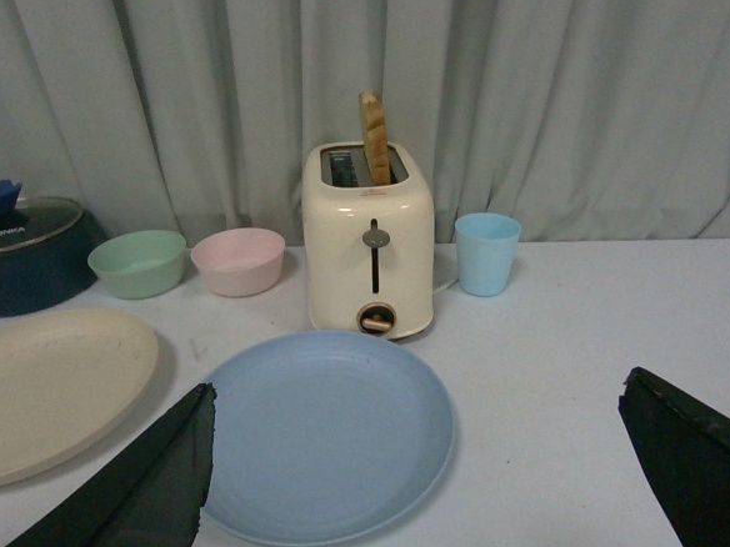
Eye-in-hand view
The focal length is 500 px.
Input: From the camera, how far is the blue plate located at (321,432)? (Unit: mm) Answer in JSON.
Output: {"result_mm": 419}
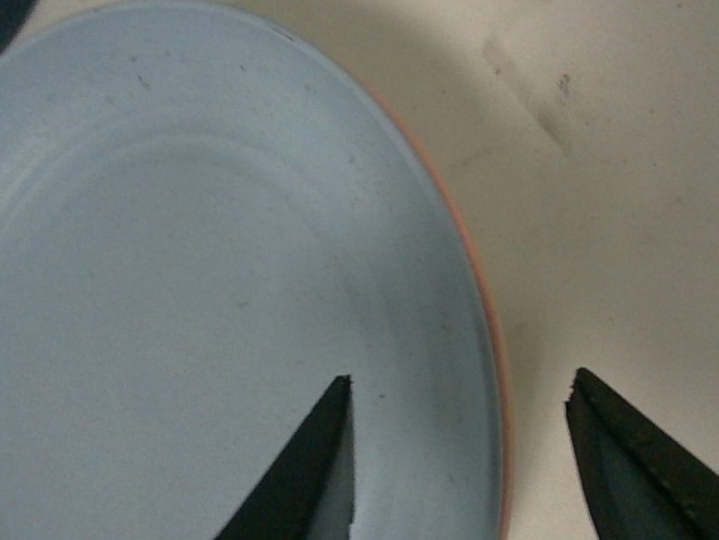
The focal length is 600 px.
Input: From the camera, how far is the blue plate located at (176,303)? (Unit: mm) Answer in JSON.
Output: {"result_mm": 191}
